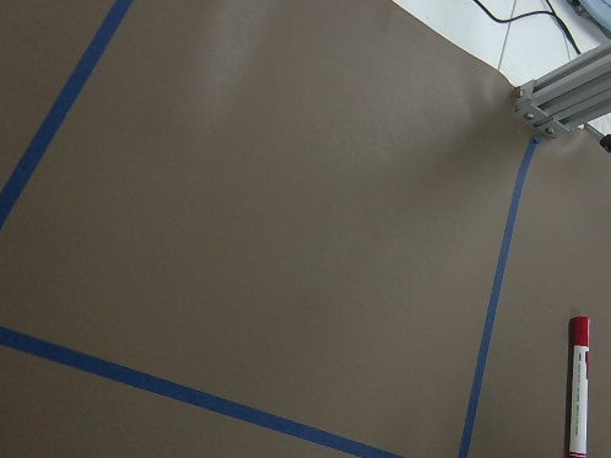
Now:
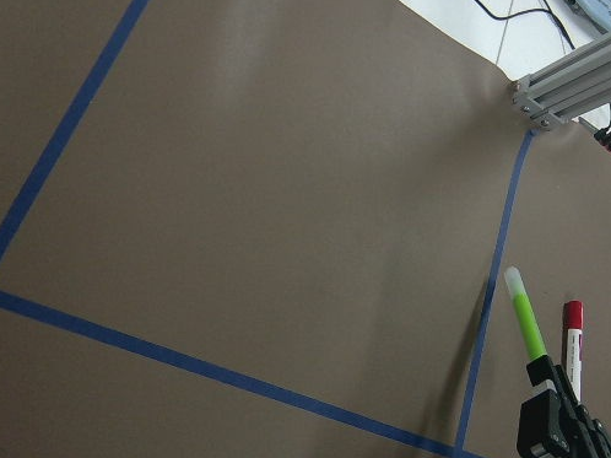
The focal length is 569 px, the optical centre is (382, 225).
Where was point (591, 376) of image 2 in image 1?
[599, 395]
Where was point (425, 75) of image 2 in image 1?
[423, 82]
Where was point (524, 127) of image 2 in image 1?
[527, 134]
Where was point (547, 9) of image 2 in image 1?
[551, 11]
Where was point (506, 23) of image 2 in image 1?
[508, 26]
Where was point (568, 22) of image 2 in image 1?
[572, 24]
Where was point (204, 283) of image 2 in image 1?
[188, 304]
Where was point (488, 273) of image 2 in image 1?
[491, 289]
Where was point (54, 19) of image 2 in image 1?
[29, 26]
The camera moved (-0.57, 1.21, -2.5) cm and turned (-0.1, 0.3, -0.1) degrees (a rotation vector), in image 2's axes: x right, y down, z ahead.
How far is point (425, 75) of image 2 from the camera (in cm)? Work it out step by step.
Same point in image 1: (423, 82)
Lens distortion: small
Without the rotation = (423, 82) rotated by (0.1, -0.3, 0.1) degrees = (420, 81)
Disparity in y = 81 - 75 = 6 px, too small to triangulate
Estimated depth ≈ 58.6 cm
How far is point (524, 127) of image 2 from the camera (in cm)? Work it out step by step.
Same point in image 1: (527, 134)
Lens distortion: small
Without the rotation = (527, 134) rotated by (0.1, -0.3, 0.1) degrees = (524, 133)
Disparity in y = 133 - 127 = 6 px, too small to triangulate
Estimated depth ≈ 64.6 cm
